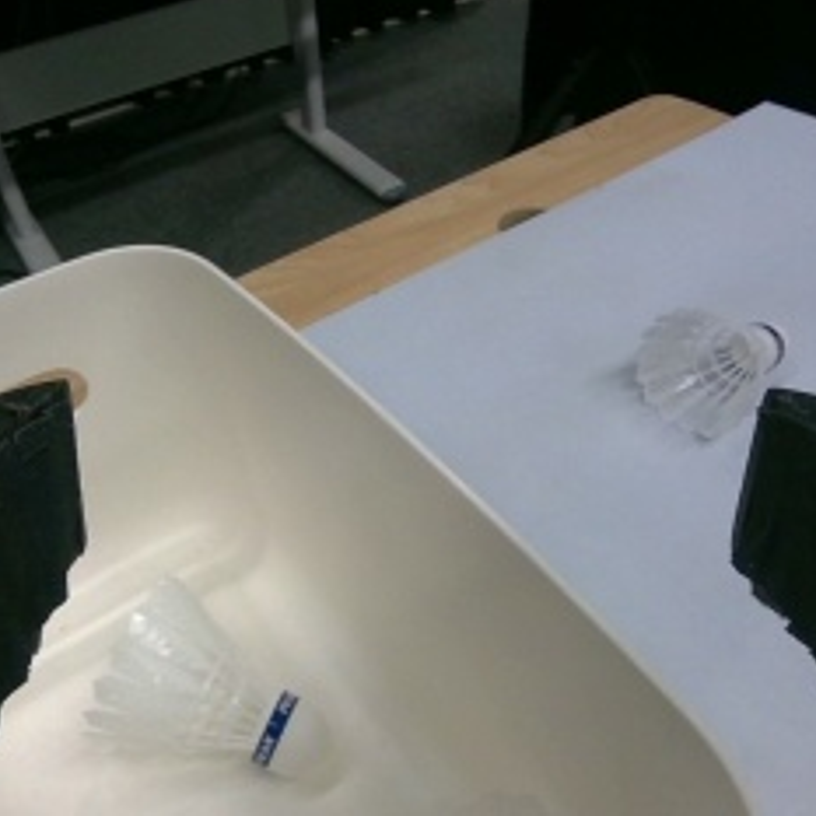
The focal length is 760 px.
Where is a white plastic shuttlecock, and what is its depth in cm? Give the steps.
Position in the image: (709, 355)
Opposite edges: (676, 420), (726, 320)
Apparent span = sqrt((726 - 676)^2 + (420 - 320)^2) = 112 px
Actual span ≈ 5.6 cm
Distance from the camera = focal length * actual span / apparent span = 760 * 5.6 / 112 = 38.0 cm
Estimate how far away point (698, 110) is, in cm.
66.3
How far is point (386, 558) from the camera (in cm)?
23.8
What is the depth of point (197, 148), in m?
2.015
